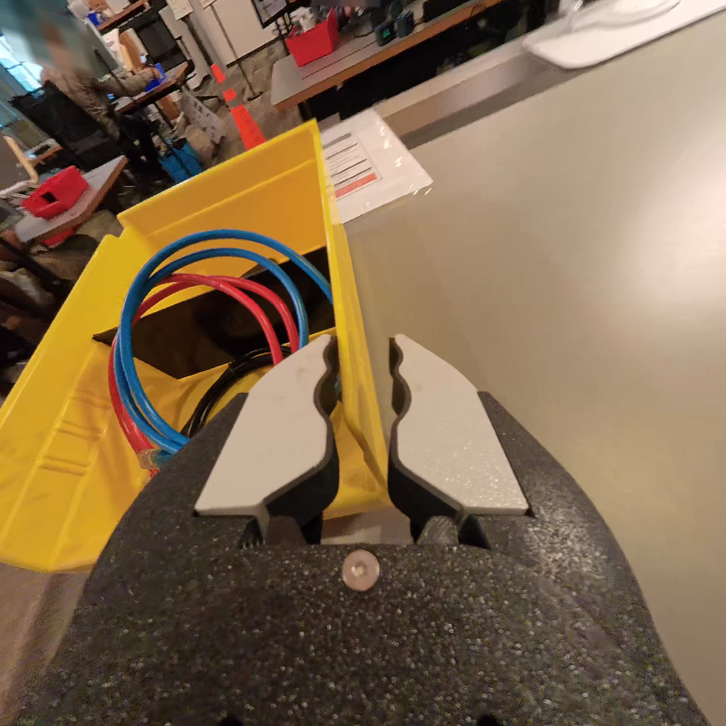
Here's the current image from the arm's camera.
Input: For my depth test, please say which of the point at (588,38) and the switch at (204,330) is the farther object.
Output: The point at (588,38)
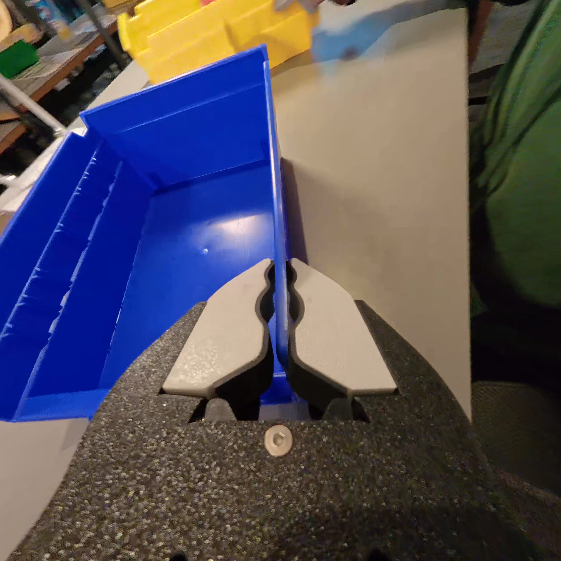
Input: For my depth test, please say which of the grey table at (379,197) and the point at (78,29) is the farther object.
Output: The point at (78,29)
